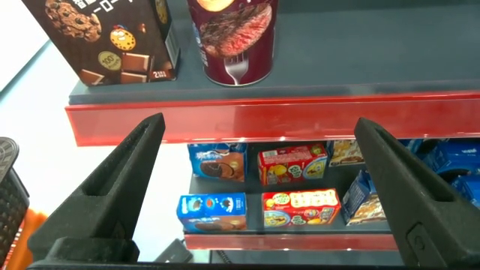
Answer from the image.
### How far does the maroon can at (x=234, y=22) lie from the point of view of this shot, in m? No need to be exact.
0.17

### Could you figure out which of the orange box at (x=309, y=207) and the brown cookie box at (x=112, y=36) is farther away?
orange box

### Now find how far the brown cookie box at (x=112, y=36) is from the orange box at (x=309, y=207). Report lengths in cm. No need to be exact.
43

